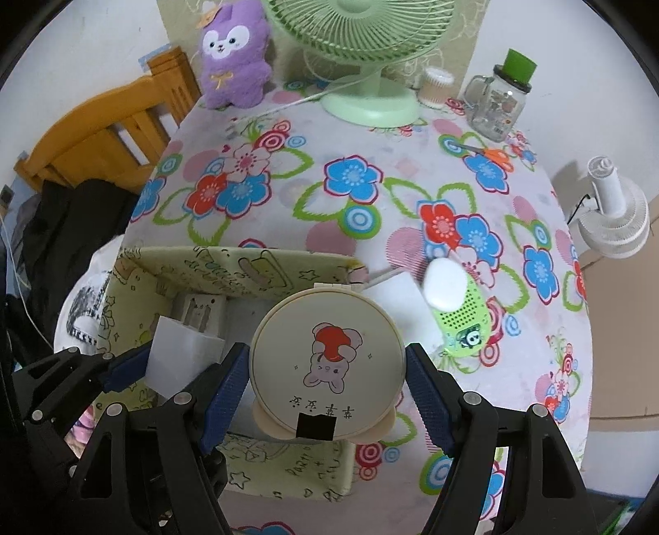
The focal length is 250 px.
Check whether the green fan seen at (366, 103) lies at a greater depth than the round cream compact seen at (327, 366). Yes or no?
Yes.
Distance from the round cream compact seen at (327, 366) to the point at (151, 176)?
40.9 cm.
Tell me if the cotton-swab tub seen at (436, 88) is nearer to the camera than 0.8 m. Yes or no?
Yes.
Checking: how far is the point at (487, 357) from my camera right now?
22.5 cm.
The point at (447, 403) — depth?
7.0 cm.
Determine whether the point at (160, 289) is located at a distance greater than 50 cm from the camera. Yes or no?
No.
